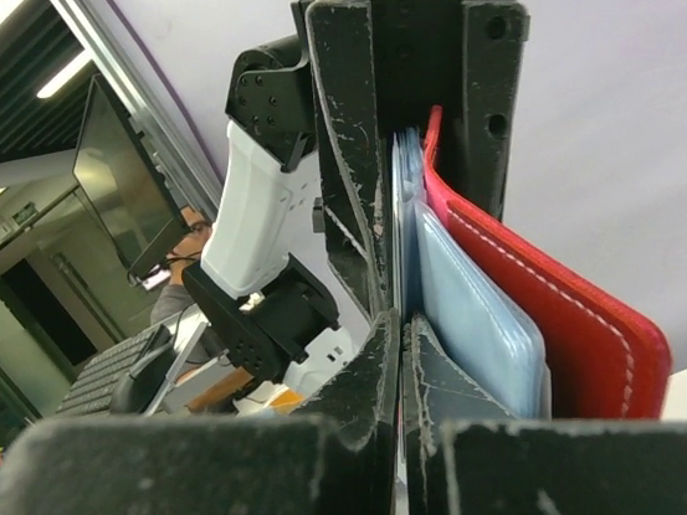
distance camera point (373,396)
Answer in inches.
3.4 in or so.

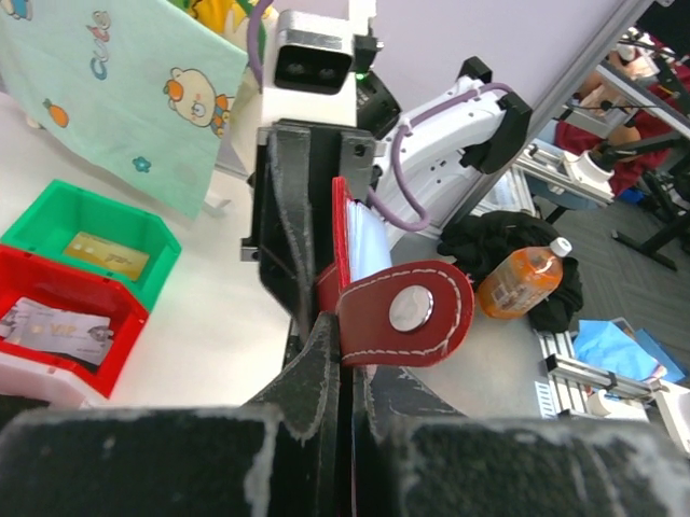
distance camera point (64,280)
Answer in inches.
22.1 in or so.

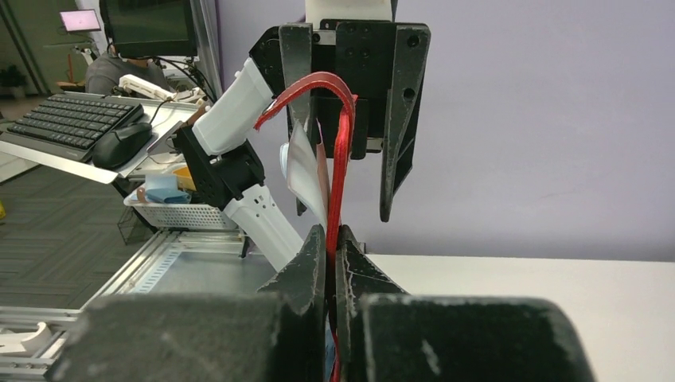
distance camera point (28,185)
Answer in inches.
129.2 in or so.

